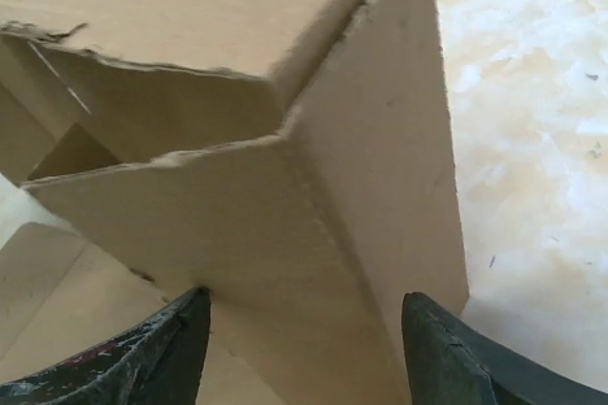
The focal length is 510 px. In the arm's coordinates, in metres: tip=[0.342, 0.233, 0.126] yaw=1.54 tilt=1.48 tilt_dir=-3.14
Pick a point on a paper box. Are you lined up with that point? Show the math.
Paper box: pixel (274, 38)
Going straight down, the gripper lands at: (300, 309)
Error right in the image ≈ 0.019 m (measured in the arm's xy plane; from this camera angle, the point appears left of the landing spot)
Error up in the image ≈ 0.017 m
Image right, in the arm's axes = (cos(yaw), sin(yaw)) = (cos(1.54), sin(1.54)) = (0.031, 1.000)
Image up, in the arm's axes = (-sin(yaw), cos(yaw)) = (-1.000, 0.031)
Move = error right × image right + error up × image up = 0.019 × (0.031, 1.000) + 0.017 × (-1.000, 0.031) = (-0.016, 0.020) m
New position = tip + move = (0.342, 0.233) + (-0.016, 0.020) = (0.326, 0.253) m
Length of the move = √((-0.016)² + 0.020²) = 0.026 m
Lined up (within 0.02 m)? 0.026 ≥ 0.02, so no
